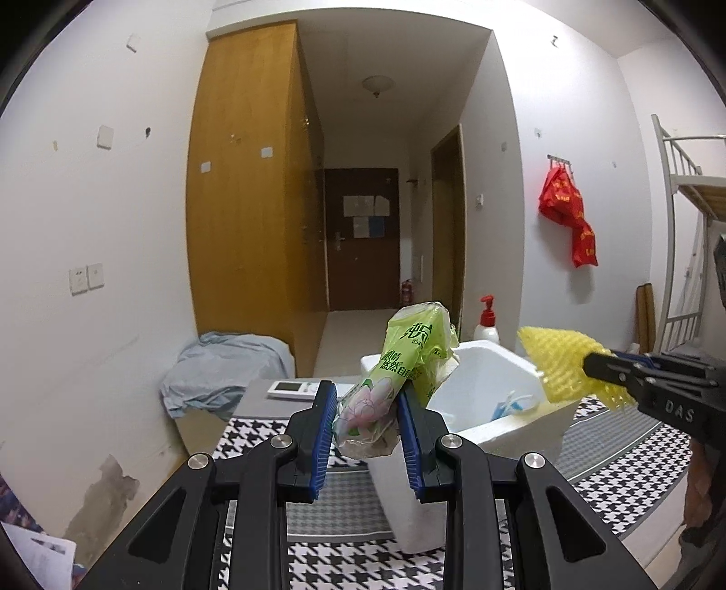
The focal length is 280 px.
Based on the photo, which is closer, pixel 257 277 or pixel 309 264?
pixel 257 277

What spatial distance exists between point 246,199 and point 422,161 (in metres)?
2.50

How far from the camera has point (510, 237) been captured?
57.10 inches

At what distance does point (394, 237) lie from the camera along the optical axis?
12.651ft

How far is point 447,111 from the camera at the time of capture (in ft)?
6.58

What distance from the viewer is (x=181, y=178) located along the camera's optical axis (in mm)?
1139

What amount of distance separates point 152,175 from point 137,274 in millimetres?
471

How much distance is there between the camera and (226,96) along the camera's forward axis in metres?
1.07

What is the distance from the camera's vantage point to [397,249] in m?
3.91

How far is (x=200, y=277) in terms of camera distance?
4.438 feet

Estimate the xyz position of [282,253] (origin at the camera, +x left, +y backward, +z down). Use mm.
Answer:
(421, -1355, -321)

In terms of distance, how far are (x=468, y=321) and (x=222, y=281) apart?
180.5cm

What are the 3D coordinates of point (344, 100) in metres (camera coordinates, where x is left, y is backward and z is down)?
(0.218, -2.322, -2.289)

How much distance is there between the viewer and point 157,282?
3.376 ft

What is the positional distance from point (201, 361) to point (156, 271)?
48.8cm

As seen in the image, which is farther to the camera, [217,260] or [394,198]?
[394,198]

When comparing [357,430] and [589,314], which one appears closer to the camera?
[357,430]

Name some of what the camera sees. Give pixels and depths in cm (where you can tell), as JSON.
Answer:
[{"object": "green plastic tissue pack", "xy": [399, 368], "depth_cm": 11.0}, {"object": "net", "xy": [563, 363]}, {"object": "white remote", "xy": [293, 389], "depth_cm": 52.4}, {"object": "white foam box", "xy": [490, 363], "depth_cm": 32.3}]
